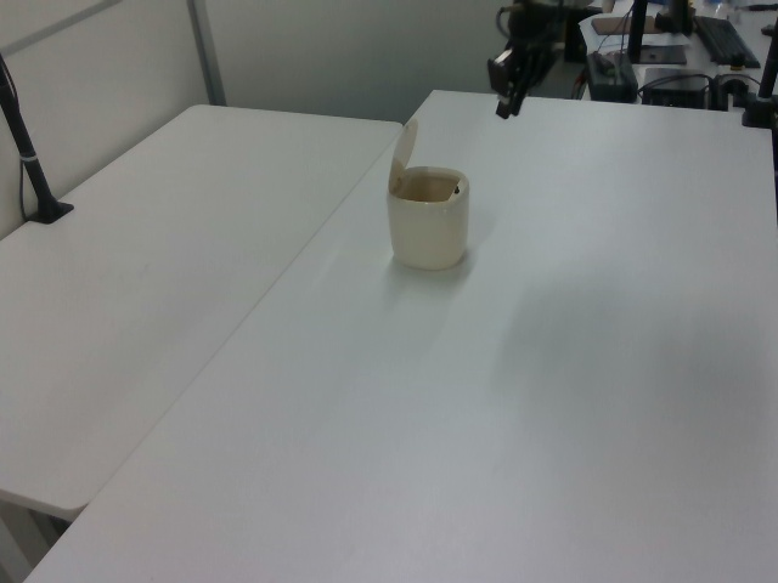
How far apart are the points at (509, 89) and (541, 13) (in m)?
0.119
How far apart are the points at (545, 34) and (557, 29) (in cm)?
1.9
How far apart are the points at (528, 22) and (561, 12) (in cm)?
4.4
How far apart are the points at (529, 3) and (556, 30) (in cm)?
5.1
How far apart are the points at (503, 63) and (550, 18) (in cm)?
8.1
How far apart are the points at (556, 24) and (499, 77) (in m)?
0.099
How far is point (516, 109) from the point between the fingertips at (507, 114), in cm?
1.4
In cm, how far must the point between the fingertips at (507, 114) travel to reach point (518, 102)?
2.4
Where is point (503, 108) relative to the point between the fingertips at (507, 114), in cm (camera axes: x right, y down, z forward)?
-1.0, -0.2, -2.8
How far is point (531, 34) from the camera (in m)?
0.986
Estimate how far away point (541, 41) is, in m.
0.991
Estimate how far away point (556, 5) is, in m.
0.967
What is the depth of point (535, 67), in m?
1.048
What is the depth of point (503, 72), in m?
1.011
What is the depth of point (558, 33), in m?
0.996
